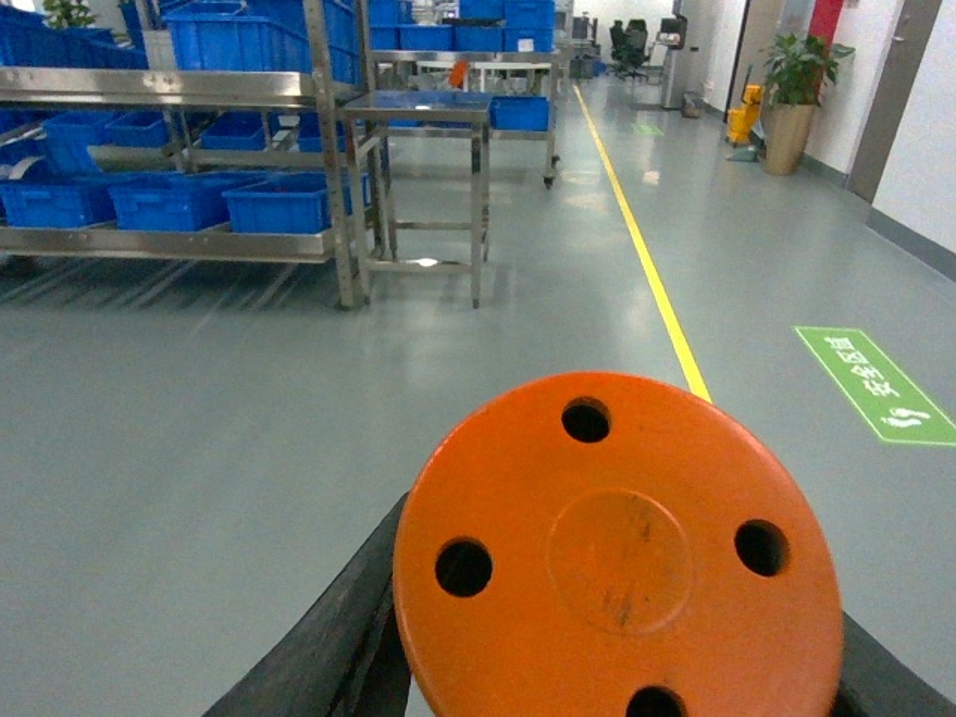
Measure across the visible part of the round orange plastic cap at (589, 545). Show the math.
Actual size ≈ 4.7 cm
Endpoints: (396, 545), (825, 545)
Size in the image = 825 - 396 = 429 px
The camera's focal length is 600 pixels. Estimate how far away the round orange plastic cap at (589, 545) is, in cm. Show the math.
Depth = focal length · actual size / size in the image = 600 · 4.7 / 429 = 6.6 cm
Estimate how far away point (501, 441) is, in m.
0.068
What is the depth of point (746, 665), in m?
0.062
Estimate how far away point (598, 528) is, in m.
0.066
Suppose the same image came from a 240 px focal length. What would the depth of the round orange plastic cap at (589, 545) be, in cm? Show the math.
Depth = focal length · actual size / size in the image = 240 · 4.7 / 429 = 2.6 cm
